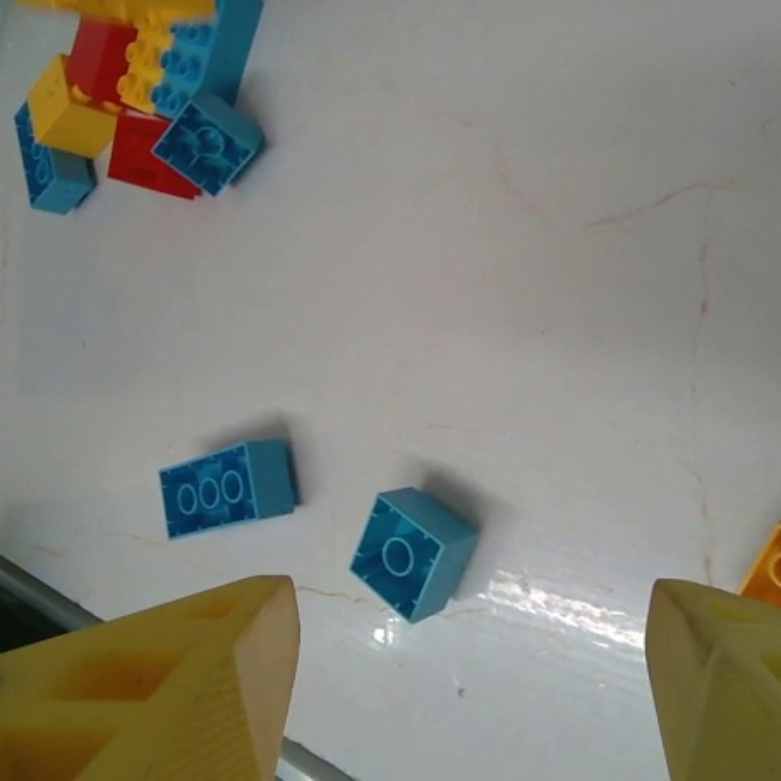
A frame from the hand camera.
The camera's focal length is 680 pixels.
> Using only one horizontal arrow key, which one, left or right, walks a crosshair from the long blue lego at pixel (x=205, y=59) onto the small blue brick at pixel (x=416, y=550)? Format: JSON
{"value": "right"}
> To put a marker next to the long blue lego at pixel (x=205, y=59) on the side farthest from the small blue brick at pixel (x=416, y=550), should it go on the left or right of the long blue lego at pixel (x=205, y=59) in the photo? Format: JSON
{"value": "left"}
